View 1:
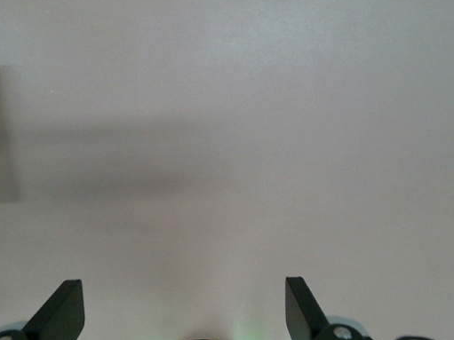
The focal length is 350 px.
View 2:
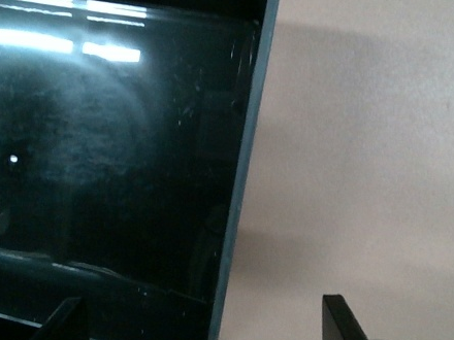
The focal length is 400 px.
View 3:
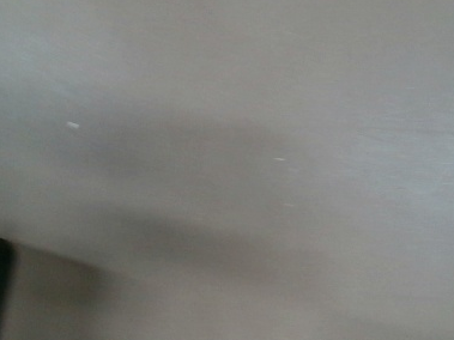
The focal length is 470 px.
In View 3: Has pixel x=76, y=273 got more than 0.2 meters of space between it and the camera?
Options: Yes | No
Yes
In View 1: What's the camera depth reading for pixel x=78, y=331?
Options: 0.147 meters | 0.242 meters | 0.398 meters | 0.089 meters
0.147 meters
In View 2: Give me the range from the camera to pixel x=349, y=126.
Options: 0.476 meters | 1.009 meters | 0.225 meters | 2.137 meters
0.225 meters
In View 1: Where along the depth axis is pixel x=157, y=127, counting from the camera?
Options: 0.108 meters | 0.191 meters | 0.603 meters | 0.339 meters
0.603 meters
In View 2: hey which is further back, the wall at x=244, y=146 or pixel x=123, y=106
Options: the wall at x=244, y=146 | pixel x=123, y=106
pixel x=123, y=106
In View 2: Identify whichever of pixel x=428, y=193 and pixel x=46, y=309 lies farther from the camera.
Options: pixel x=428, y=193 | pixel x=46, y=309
pixel x=46, y=309
